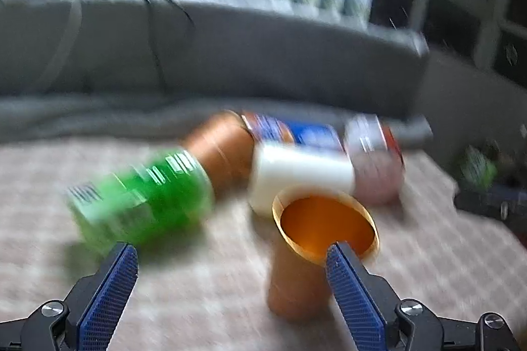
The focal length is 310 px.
> Please report the distance between the lens and the green bottle @ (135, 205). Roughly is fine. Don't use digits.
twenty-three centimetres
> How about the green bottle @ (135, 205), does it exceed 10 centimetres across? Write 1 for yes and 0 for no.
0
